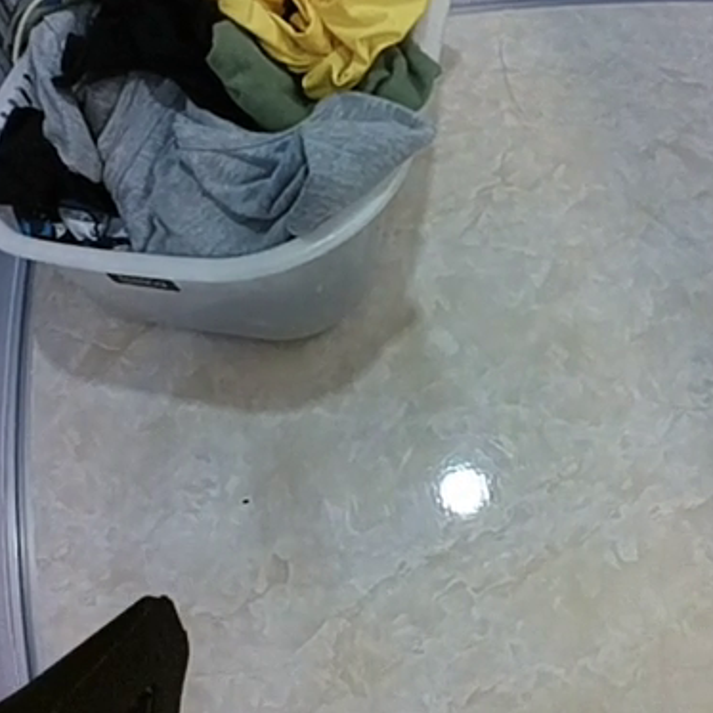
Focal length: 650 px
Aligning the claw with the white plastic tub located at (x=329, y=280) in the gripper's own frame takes 7.1 centimetres to the left and 5.3 centimetres down.
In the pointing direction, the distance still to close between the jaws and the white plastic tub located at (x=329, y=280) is 28.2 centimetres.
